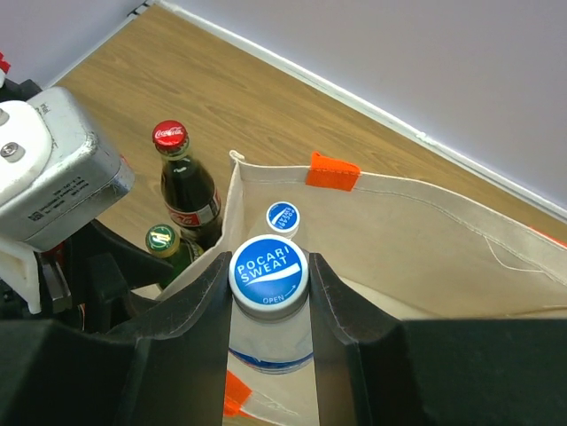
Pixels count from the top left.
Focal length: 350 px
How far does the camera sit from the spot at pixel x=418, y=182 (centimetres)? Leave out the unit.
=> 27.8
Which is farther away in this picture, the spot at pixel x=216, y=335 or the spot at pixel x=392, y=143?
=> spot at pixel x=392, y=143
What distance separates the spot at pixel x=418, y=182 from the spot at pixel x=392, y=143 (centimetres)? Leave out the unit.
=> 34.6
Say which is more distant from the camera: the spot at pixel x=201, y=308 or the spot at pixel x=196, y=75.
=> spot at pixel x=196, y=75
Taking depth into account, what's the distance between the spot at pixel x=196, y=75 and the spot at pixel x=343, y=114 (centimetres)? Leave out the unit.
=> 26.9
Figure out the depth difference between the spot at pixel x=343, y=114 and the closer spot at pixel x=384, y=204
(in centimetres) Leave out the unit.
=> 29.4
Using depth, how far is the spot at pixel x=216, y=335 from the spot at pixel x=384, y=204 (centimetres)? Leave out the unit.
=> 24.6
